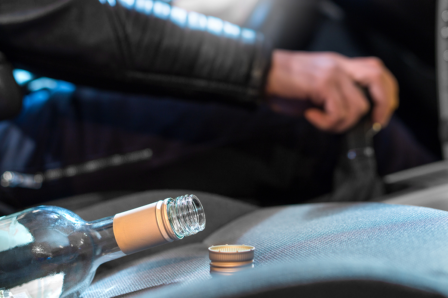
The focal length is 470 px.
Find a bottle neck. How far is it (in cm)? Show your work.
Position in the image: (103, 241)
Edge pixels: (100, 219), (108, 260)
Apparent size = sqrt((108 - 100)^2 + (260 - 219)^2) = 42 px
Real size ≈ 3.3 cm
Distance from the camera = focal length * real size / apparent size = 470 * 3.3 / 42 = 36.9 cm
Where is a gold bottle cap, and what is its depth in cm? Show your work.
Position in the image: (230, 258)
Edge pixels: (210, 262), (253, 255)
Apparent size = sqrt((253 - 210)^2 + (262 - 255)^2) = 44 px
Real size ≈ 2.8 cm
Distance from the camera = focal length * real size / apparent size = 470 * 2.8 / 44 = 29.9 cm
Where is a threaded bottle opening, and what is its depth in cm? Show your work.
Position in the image: (186, 215)
Edge pixels: (181, 196), (190, 235)
Apparent size = sqrt((190 - 181)^2 + (235 - 196)^2) = 40 px
Real size ≈ 2.7 cm
Distance from the camera = focal length * real size / apparent size = 470 * 2.7 / 40 = 31.7 cm
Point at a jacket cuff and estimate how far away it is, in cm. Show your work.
Position in the image: (260, 69)
Edge pixels: (255, 102), (262, 33)
Apparent size = sqrt((262 - 255)^2 + (102 - 33)^2) = 69 px
Real size ≈ 9.9 cm
Distance from the camera = focal length * real size / apparent size = 470 * 9.9 / 69 = 67.4 cm
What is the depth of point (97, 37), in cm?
55.6
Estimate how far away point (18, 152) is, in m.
0.622
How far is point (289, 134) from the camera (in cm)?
77.4
